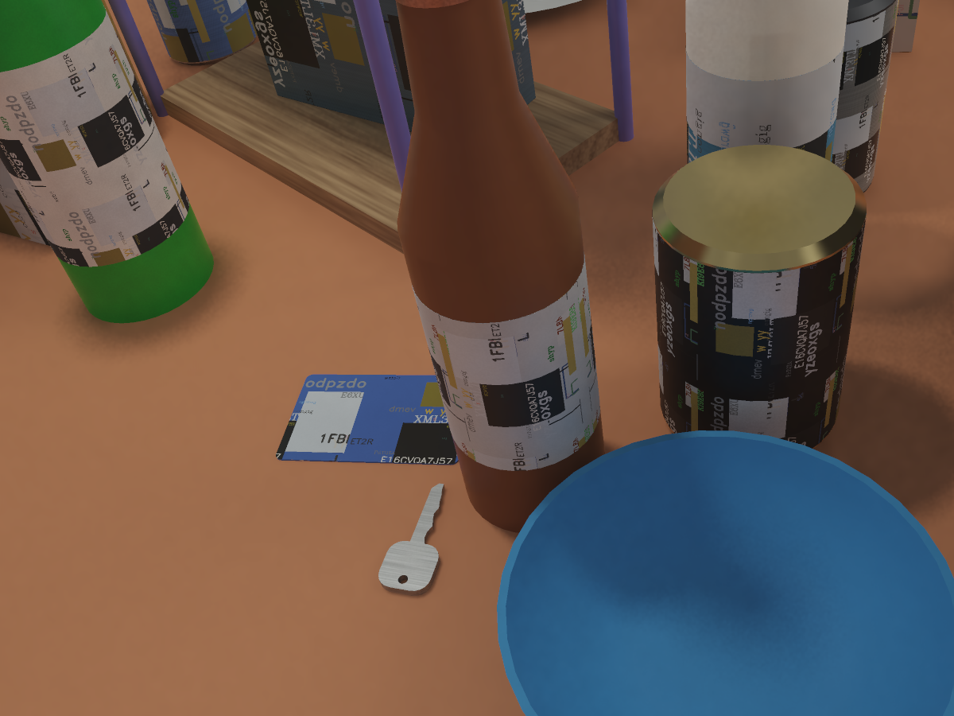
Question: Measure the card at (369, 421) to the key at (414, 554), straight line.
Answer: ~3.2 in

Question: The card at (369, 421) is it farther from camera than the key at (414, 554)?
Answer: yes

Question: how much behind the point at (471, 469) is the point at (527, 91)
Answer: ~8.6 in

